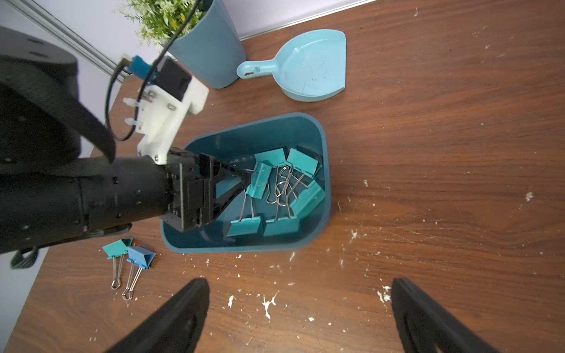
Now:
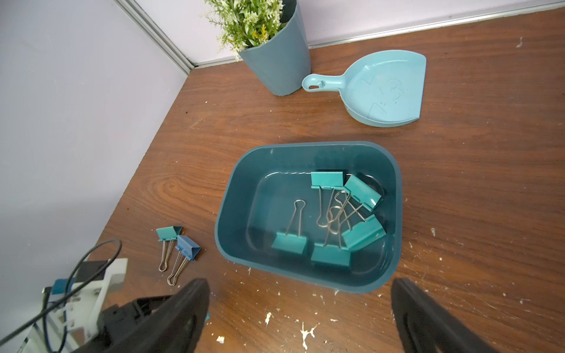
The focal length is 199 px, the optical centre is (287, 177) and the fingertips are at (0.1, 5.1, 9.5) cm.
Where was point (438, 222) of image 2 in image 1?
[369, 174]
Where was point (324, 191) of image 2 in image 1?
[269, 171]
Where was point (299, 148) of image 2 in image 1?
[237, 132]
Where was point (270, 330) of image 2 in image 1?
[234, 312]
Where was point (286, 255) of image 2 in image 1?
[241, 237]
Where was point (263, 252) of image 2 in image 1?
[219, 242]
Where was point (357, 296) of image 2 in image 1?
[309, 256]
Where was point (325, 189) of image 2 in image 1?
[270, 169]
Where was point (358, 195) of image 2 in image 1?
[299, 166]
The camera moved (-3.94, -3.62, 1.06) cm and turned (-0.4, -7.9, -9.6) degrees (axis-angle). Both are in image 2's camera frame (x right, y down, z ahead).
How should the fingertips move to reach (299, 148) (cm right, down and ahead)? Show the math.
Same point in image 1: (237, 132)
Lens distortion: small
With the camera's turn undone = (237, 132) rotated by (0.4, 7.9, 9.6) degrees = (273, 126)
Disparity in x = 273 - 299 = -26 px
Pixels from centre = 273 - 287 = -14 px
Depth = (focal length * move right - pixels from centre * move ahead) / disparity = (199 * (-3.94) - (-14) * 1.06) / (-26) = (-784.06 - (-14.84)) / (-26) = -769.22 / (-26) = 29.6 cm
Right of the camera: about 1.7 cm
Down from the camera: about -3.9 cm
From the fingertips = (right, down, depth) - fingertips = (1.7, -3.9, 29.6) - (0.1, 5.1, 9.5) = (1.6, -9.0, 20.1) cm
If I closed now, would that point be between the fingertips? no
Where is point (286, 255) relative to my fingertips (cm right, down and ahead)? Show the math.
Same point in image 1: (241, 237)
Lens distortion: small
With the camera's turn undone = (241, 237) rotated by (0.4, 7.9, 9.6) degrees = (260, 228)
Disparity in y = 228 - 255 = -27 px
Pixels from centre = 228 - 177 = 51 px
Depth = (focal length * move down - pixels from centre * move ahead) / disparity = (199 * (-3.62) - 51 * 1.06) / (-27) = (-720.38 - 54.06) / (-27) = -774.44 / (-27) = 28.7 cm
Right of the camera: about -0.3 cm
Down from the camera: about 10.6 cm
From the fingertips = (right, down, depth) - fingertips = (-0.3, 10.6, 28.7) - (0.1, 5.1, 9.5) = (-0.4, 5.5, 19.2) cm
If I closed now, would that point be between the fingertips? no
